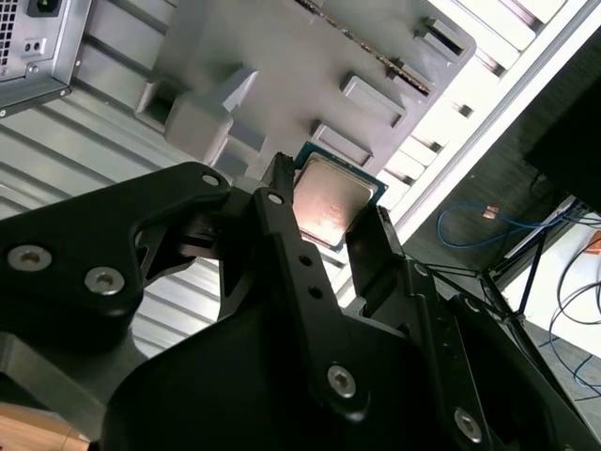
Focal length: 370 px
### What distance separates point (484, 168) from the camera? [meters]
approx. 1.249 m

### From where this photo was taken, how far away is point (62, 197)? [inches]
approx. 15.1 in

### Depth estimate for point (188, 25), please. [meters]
approx. 0.294 m

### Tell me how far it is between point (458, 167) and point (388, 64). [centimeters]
approx. 12.8 cm

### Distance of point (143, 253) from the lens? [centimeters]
approx. 9.0 cm

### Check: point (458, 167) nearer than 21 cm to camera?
no

